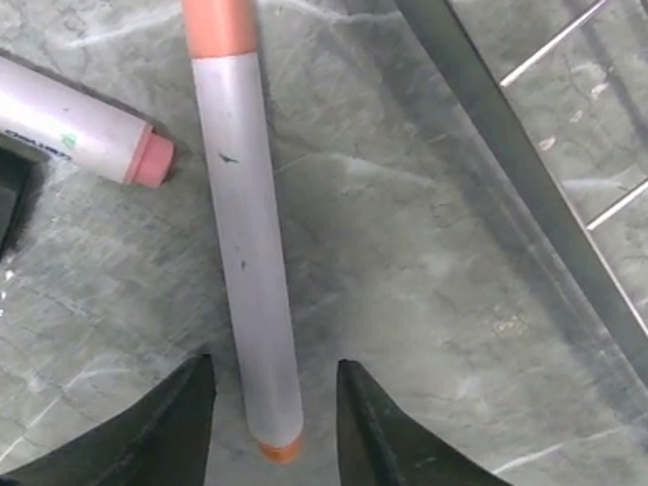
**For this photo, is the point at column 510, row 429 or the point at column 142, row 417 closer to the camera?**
point at column 142, row 417

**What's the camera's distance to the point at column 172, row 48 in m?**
0.127

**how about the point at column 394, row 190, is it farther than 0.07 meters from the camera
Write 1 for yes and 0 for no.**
1

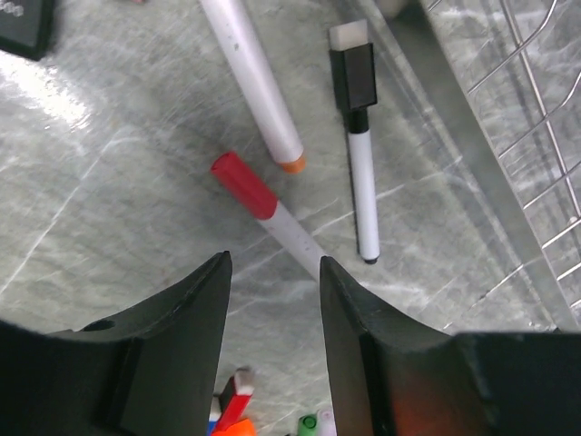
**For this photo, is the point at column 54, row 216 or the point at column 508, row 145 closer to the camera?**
point at column 54, row 216

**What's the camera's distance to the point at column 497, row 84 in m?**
0.164

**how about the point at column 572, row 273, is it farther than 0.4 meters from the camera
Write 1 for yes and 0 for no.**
0

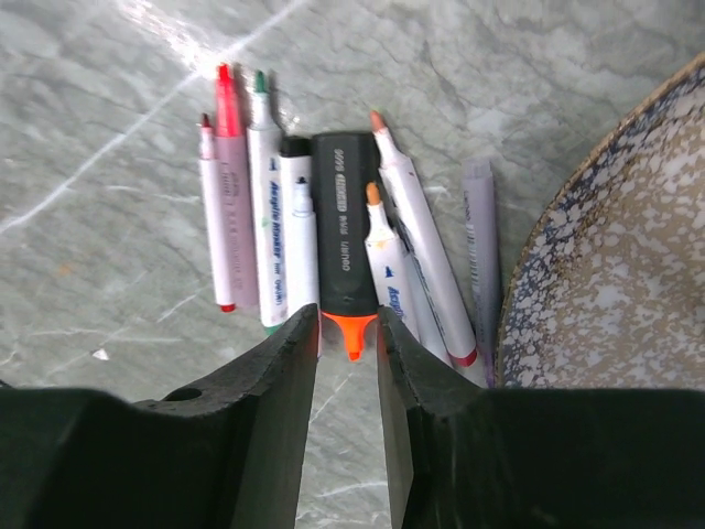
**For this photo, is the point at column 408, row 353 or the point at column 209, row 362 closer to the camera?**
point at column 408, row 353

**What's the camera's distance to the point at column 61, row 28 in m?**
0.170

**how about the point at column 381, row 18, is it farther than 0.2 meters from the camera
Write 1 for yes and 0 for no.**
0

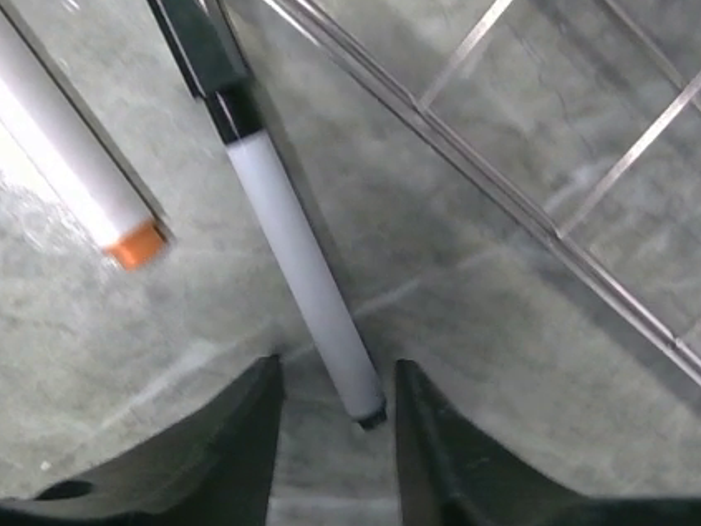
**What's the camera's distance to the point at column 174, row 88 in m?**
0.134

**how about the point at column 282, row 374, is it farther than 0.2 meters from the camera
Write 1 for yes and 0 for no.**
0

